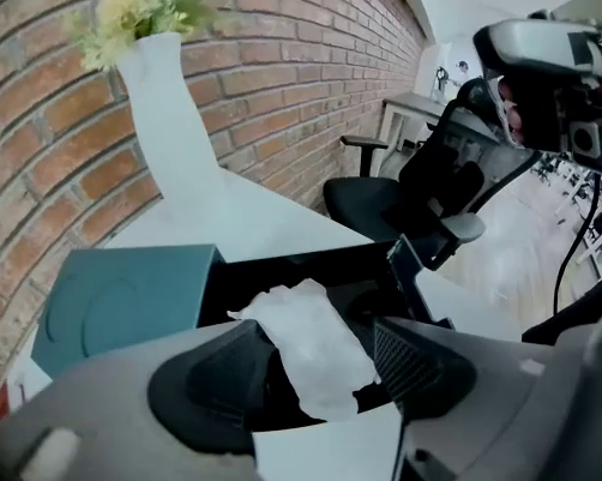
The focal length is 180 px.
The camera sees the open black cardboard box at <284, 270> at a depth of 17.4 cm.
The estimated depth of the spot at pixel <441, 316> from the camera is 16.6 cm.
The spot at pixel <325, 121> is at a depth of 61.2 cm.
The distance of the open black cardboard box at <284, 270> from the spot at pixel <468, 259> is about 155.8 cm.
